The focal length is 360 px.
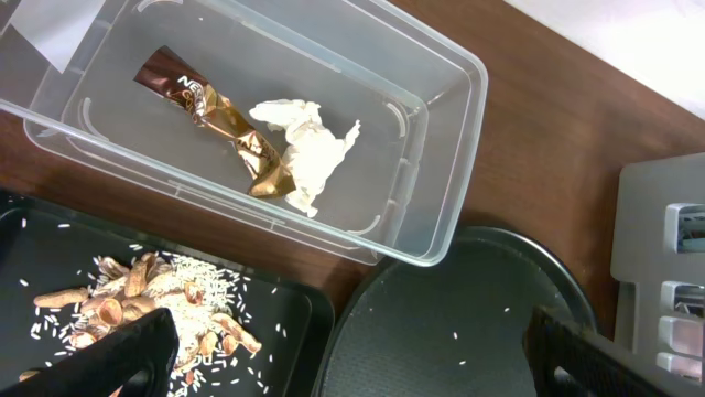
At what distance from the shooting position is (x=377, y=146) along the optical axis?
0.375 meters

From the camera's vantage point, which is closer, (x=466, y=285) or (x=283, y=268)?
(x=283, y=268)

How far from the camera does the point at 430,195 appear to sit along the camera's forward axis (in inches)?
12.51

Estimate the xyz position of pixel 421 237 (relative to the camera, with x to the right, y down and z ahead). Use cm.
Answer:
(5.7, 3.2, 29.9)

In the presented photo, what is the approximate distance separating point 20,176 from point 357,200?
274mm

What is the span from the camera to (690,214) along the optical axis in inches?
16.50

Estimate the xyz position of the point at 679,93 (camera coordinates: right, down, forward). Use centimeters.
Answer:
(51.0, -16.6, 55.4)

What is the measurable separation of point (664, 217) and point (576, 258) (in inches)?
4.48

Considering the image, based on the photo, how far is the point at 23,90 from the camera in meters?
0.261

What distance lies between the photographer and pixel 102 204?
11.26 inches

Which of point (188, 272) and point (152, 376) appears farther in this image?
point (188, 272)

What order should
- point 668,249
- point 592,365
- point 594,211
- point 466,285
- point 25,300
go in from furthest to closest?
1. point 594,211
2. point 668,249
3. point 466,285
4. point 25,300
5. point 592,365

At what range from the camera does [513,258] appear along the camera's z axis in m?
0.416

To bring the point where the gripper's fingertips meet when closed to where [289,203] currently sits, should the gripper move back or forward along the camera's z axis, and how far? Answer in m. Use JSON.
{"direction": "forward", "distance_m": 0.231}

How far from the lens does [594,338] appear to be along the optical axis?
2.85 inches

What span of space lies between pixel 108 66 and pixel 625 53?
641mm

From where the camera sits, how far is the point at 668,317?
404mm

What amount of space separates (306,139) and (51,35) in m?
0.189

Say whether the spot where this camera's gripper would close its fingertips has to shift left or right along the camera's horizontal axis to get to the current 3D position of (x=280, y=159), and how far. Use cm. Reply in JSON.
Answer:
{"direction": "left", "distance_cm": 6.1}

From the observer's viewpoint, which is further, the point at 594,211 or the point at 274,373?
the point at 594,211

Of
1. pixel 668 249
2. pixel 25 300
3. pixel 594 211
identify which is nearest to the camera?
pixel 25 300

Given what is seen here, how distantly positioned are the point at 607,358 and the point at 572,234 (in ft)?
1.512

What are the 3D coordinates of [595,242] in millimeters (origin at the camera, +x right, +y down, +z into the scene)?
(323, 57, 473)

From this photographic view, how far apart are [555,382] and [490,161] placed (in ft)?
1.241

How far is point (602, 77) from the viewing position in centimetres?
52.4

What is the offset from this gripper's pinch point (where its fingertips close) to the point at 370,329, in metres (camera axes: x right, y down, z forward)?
(0.018, 0.092, 0.252)

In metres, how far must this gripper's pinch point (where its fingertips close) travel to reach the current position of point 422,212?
0.236
